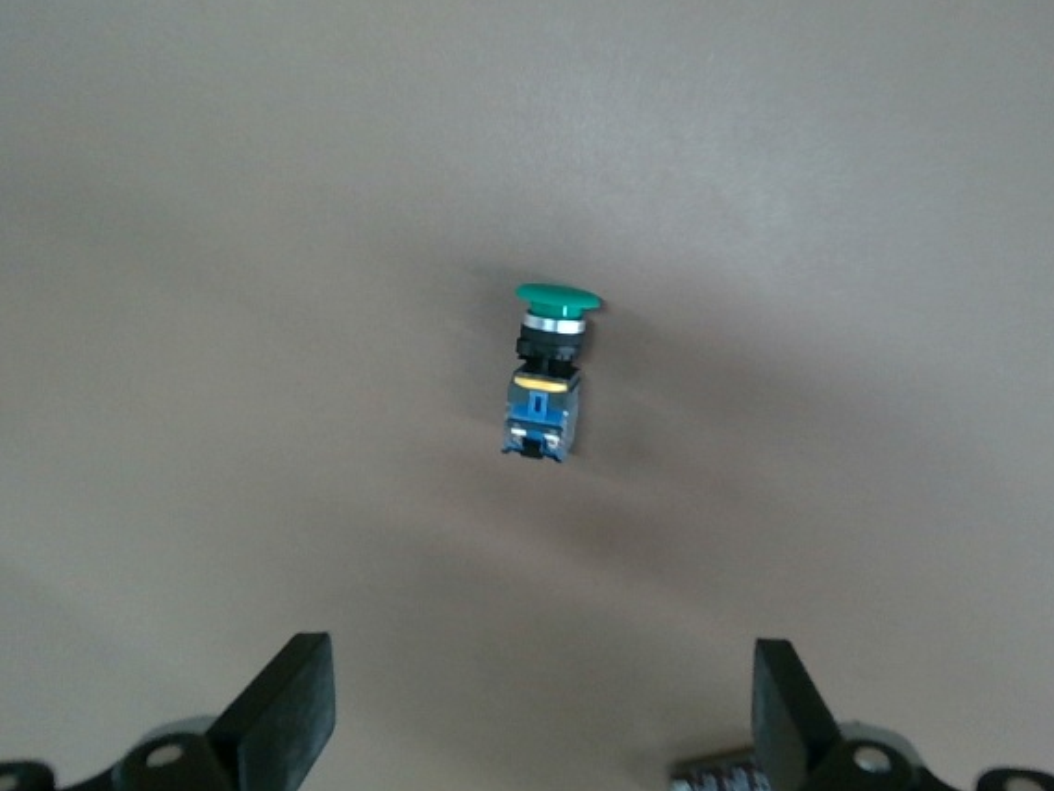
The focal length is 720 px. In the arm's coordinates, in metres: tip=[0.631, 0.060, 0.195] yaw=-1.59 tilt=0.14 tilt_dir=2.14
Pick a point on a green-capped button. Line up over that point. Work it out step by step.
Green-capped button: pixel (552, 301)
Spot straight below the gripper: (617, 438)
Error right in the image ≈ -0.026 m
Error up in the image ≈ 0.071 m
Image right, in the arm's axes = (cos(yaw), sin(yaw)) = (cos(-1.59), sin(-1.59)) = (-0.019, -1.000)
Image up, in the arm's axes = (-sin(yaw), cos(yaw)) = (1.000, -0.019)
Move = error right × image right + error up × image up = -0.026 × (-0.019, -1.000) + 0.071 × (1.000, -0.019) = (0.071, 0.025) m
New position = tip + move = (0.631, 0.060) + (0.071, 0.025) = (0.702, 0.085) m
Distance to move = √(0.071² + 0.025²) = 0.075 m
Lined up to begin with (within 0.02 m)? 0.075 ≥ 0.02, so no
